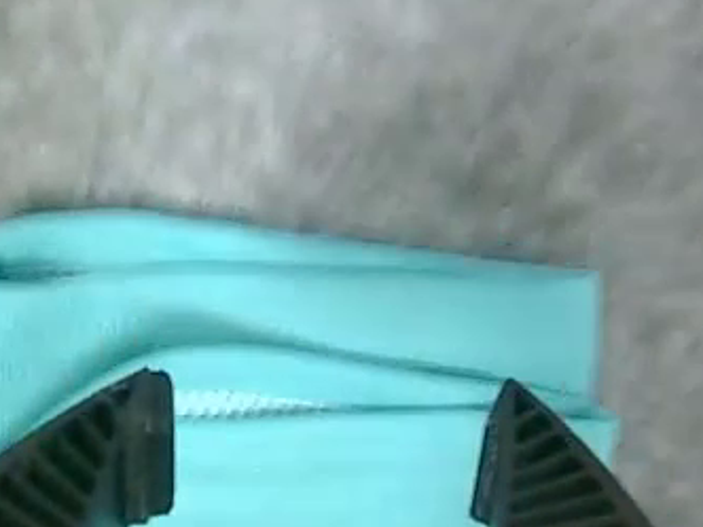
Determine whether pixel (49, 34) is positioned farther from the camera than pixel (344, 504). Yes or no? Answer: No.
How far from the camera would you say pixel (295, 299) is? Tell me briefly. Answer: Depth: 6.5 inches.
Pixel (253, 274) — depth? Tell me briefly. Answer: Somewhere near 6.5 inches.
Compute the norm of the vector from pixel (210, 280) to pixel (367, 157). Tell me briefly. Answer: Around 1.4 inches, point to point.
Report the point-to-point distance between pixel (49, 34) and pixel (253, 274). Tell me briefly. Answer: Around 2.1 inches, point to point.
